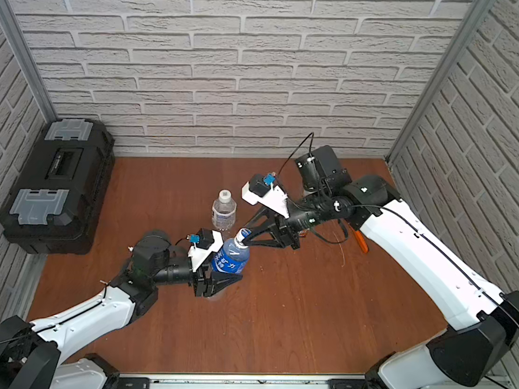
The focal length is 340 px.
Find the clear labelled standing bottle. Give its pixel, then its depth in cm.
(224, 212), 87.1 cm
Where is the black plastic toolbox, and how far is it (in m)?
(55, 204), 0.870 m
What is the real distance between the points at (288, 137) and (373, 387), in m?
0.80
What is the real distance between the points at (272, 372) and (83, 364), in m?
0.43
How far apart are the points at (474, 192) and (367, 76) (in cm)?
43.3
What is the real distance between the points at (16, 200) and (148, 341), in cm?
49.2
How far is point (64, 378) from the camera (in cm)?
54.3
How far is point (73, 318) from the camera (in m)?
0.51
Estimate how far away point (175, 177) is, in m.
1.18
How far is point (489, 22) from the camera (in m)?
0.84
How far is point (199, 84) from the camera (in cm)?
105.1
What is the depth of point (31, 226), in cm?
83.6
